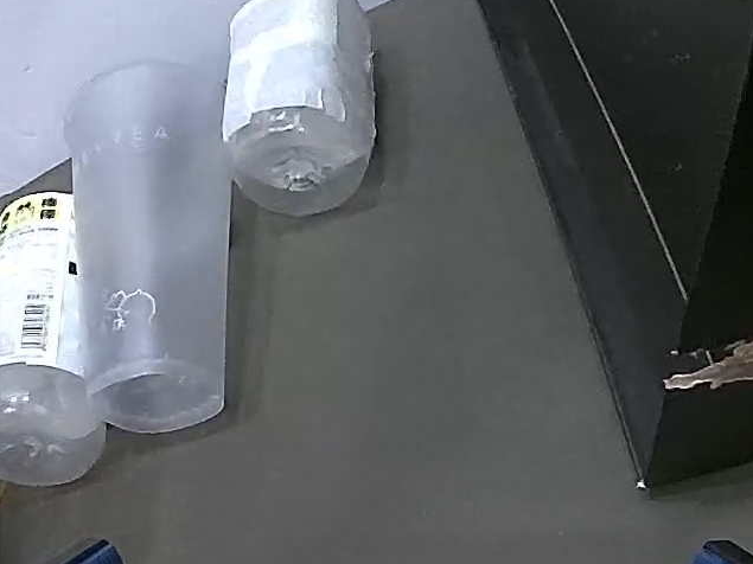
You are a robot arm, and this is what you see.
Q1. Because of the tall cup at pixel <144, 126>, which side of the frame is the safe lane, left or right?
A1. Right

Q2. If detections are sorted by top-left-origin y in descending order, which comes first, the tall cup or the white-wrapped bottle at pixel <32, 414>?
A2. The white-wrapped bottle

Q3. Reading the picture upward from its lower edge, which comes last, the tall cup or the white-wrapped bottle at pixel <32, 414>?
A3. The tall cup

